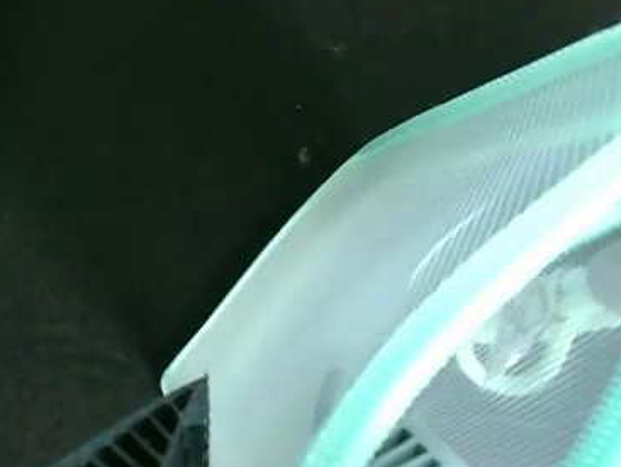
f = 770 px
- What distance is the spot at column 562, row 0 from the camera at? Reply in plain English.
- In this image, the depth of the spot at column 562, row 0 is roughly 31.4 cm.
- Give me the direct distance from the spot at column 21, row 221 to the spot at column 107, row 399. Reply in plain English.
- The 3D distance between the spot at column 21, row 221 and the spot at column 107, row 399 comes to 7.1 cm.
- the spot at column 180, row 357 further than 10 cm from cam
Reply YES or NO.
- YES
